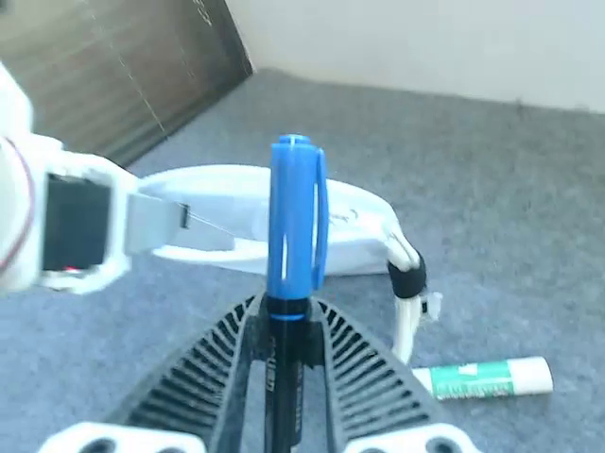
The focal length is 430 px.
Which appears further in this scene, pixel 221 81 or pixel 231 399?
pixel 221 81

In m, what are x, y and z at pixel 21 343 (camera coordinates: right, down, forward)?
(-0.297, 0.118, 0.433)

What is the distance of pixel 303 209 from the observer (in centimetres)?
11.9

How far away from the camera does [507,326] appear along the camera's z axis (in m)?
0.297

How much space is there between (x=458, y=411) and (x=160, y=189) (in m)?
0.221

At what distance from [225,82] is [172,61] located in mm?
96

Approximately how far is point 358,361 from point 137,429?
4.8 cm

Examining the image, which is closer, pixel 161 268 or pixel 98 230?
pixel 98 230

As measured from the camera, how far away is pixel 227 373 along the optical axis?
0.317 ft

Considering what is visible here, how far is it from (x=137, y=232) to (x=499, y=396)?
23.4cm

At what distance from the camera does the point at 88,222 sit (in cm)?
15.9

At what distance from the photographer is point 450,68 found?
49.9cm

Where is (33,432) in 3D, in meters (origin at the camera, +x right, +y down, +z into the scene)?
(-0.232, 0.171, 0.351)

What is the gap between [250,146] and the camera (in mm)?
571

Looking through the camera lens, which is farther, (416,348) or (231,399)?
(416,348)

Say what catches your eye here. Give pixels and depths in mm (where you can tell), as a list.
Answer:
- white mesh pouch [212,202]
- green-and-white glue stick [482,377]: 261 mm
- blue capped pen [296,217]: 119 mm

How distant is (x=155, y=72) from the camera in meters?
0.666

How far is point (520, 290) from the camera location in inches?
12.29
